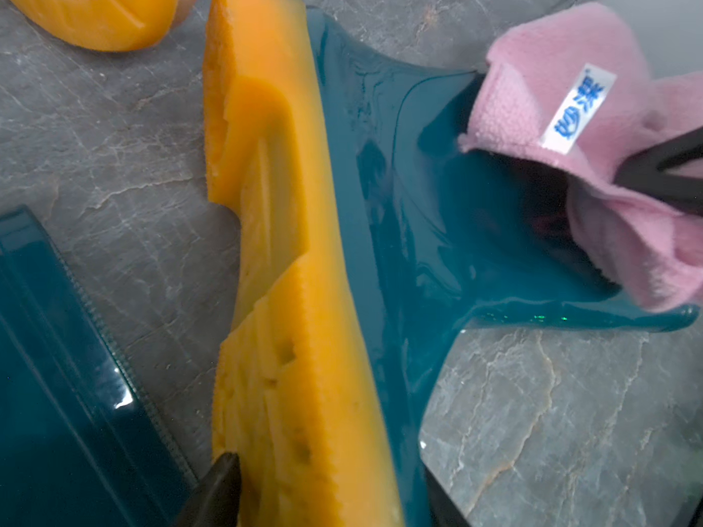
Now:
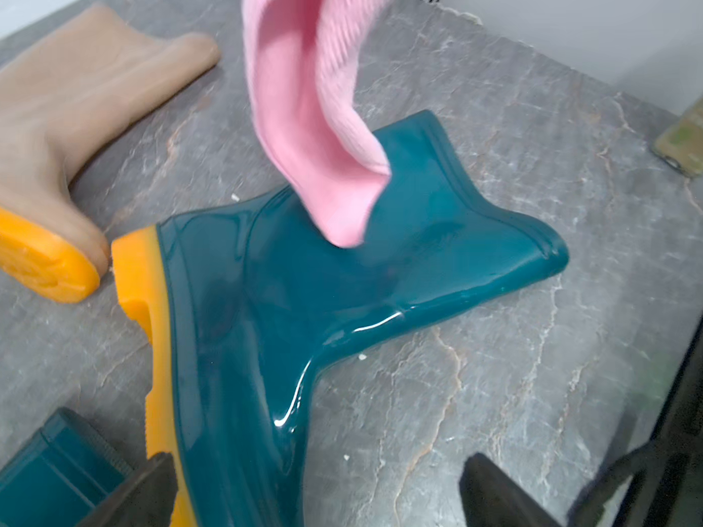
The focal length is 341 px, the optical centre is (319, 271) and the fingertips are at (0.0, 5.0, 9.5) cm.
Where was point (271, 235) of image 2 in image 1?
[428, 122]
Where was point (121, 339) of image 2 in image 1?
[146, 154]
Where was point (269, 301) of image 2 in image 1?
[419, 204]
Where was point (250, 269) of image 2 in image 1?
[399, 146]
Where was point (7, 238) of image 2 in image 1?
out of view
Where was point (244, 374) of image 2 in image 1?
[394, 300]
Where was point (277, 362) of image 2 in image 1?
[422, 301]
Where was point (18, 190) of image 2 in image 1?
out of view
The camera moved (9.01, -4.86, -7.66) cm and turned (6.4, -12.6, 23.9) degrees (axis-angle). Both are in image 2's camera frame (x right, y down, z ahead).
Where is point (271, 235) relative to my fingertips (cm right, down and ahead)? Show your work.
Same point in image 1: (428, 122)
Lens distortion: small
Corrected for the turn = (428, 122) rotated by (-6.4, 12.6, -23.9) degrees = (441, 108)
Shift in x = 441 - 271 = 170 px
Pixels from centre = 441 - 319 = 122 px
Depth = (focal length * move right - pixels from centre * move ahead) / shift = (341 * 9.01 - 122 * (-7.66)) / 170 = (3072.41 - (-934.52)) / 170 = 4006.93 / 170 = 23.6 cm
Right of the camera = (x - centre x) * depth / focal length = (271 - 319) * 23.6 / 341 = -3.3 cm
Down from the camera = (y - centre y) * depth / focal length = (235 - 271) * 23.6 / 341 = -2.5 cm
From the fingertips = (right, down, depth) - fingertips = (-3.3, -2.5, 23.6) - (0.0, 5.0, 9.5) = (-3.3, -7.5, 14.1) cm
Would closing now pinch that exact spot? no
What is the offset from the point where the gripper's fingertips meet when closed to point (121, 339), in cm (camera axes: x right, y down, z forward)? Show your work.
Same point in image 1: (146, 154)
Lens distortion: small
Corrected for the turn = (146, 154) rotated by (-6.4, 12.6, -23.9) degrees = (212, 259)
Shift in x = 212 - 121 = 91 px
Pixels from centre = 212 - 319 = -107 px
Depth = (focal length * move right - pixels from centre * move ahead) / shift = (341 * 9.01 - (-107) * (-7.66)) / 91 = (3072.41 - 819.62) / 91 = 2252.79 / 91 = 24.8 cm
Right of the camera ≈ -14.5 cm
Down from the camera ≈ 4.6 cm
From the fingertips = (right, down, depth) - fingertips = (-14.5, 4.6, 24.8) - (0.0, 5.0, 9.5) = (-14.5, -0.4, 15.3) cm
Would closing now pinch that exact spot? no
